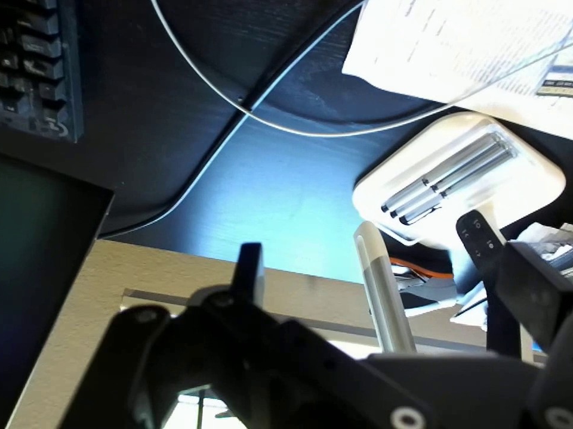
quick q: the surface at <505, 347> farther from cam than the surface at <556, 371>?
Yes.

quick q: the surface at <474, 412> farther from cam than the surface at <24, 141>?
No.

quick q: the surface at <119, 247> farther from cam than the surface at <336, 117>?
Yes.

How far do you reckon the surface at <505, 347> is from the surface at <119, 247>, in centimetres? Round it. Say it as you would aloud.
Sixty centimetres.

